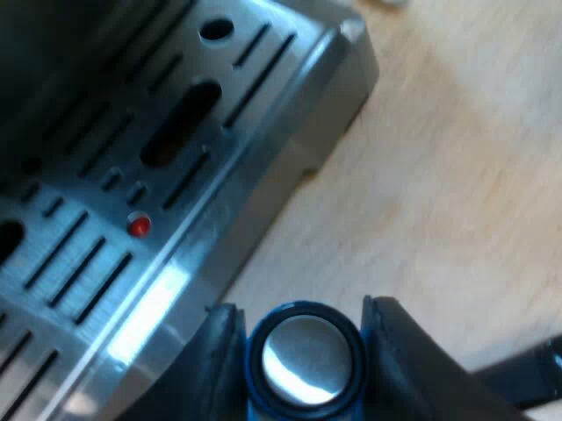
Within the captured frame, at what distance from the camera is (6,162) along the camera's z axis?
0.27 m

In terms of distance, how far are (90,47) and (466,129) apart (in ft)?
0.70

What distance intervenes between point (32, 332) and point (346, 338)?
0.17 metres

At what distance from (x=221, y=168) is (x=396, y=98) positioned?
0.13 metres

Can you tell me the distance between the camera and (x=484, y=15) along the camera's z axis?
345mm

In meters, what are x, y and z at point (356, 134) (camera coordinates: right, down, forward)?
(0.041, -0.053, 0.318)

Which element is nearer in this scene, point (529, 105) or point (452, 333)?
point (452, 333)

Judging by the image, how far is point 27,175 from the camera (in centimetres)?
26.1

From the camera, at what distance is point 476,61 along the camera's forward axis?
0.33 metres

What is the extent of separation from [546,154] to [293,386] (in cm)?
25.3

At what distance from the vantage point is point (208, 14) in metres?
0.29

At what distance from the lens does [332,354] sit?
104 millimetres

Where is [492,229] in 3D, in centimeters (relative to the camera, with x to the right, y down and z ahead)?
(10.8, 0.3, 28.4)

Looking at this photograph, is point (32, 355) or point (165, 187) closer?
point (32, 355)

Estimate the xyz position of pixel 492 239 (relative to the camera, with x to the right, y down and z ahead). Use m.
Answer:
(0.107, 0.008, 0.282)

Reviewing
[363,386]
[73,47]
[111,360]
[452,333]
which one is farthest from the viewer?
[73,47]

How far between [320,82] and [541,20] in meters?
0.17

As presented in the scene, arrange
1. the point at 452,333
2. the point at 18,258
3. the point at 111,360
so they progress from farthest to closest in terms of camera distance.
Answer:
the point at 452,333
the point at 18,258
the point at 111,360

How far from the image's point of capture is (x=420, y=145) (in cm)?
31.0

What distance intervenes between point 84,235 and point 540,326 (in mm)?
220

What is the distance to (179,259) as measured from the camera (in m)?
0.24

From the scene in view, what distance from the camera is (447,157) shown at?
30.5 cm

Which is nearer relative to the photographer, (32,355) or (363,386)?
(363,386)
